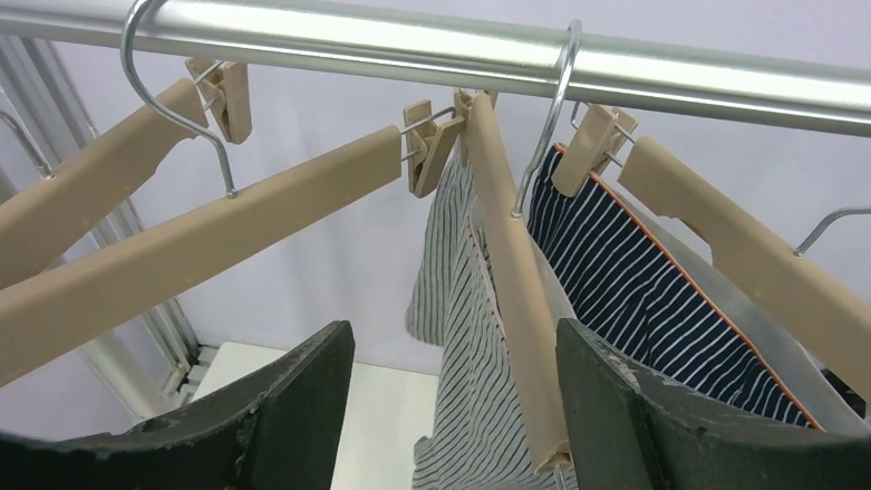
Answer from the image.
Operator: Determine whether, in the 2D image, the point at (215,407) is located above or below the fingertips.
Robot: below
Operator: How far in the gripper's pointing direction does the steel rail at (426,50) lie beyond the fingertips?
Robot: 64 millimeters
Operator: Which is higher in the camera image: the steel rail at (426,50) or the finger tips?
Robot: the steel rail at (426,50)
